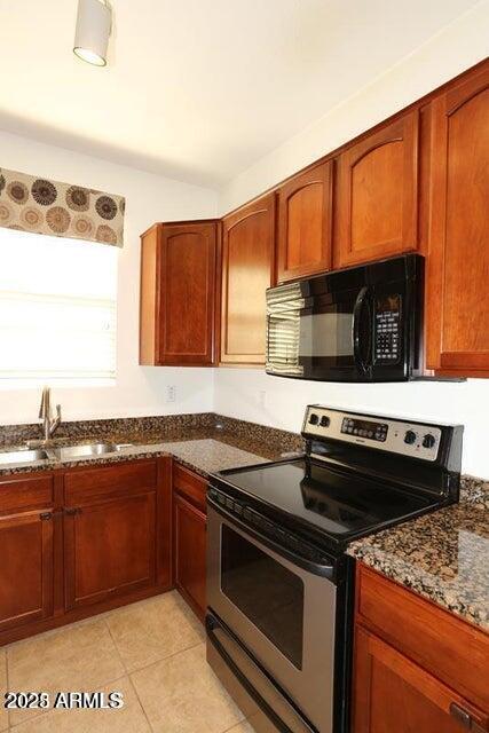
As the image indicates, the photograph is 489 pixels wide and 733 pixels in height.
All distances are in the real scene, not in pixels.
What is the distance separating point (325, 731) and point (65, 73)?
2626 millimetres

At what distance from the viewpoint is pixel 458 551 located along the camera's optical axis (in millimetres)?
1075

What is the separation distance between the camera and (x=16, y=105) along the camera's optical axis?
79.0 inches

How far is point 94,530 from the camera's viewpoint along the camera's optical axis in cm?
201

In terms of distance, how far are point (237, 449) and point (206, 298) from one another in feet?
3.08

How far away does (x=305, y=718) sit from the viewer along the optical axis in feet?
3.92

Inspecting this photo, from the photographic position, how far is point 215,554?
167 centimetres

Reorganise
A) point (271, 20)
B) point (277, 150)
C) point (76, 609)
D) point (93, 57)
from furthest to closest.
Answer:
point (277, 150) → point (76, 609) → point (271, 20) → point (93, 57)

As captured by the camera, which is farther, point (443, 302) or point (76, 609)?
point (76, 609)

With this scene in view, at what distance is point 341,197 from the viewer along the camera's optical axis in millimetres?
1569

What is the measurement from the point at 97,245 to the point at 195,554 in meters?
1.96

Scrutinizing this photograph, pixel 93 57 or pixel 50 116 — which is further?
pixel 50 116

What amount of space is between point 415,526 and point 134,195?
99.2 inches

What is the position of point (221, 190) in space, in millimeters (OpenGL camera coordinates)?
(-172, 1317, -2984)

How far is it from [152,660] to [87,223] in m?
2.38

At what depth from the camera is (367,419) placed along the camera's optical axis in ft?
5.65

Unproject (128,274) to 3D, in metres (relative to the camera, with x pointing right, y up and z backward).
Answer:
(-0.78, 0.62, -2.67)

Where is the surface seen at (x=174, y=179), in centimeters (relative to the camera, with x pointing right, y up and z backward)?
(-49, 132, -281)

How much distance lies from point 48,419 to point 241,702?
5.46 feet

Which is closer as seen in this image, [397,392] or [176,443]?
[397,392]

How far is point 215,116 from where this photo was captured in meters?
2.07

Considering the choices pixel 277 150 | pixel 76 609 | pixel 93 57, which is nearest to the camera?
pixel 93 57

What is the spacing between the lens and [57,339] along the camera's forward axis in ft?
8.12
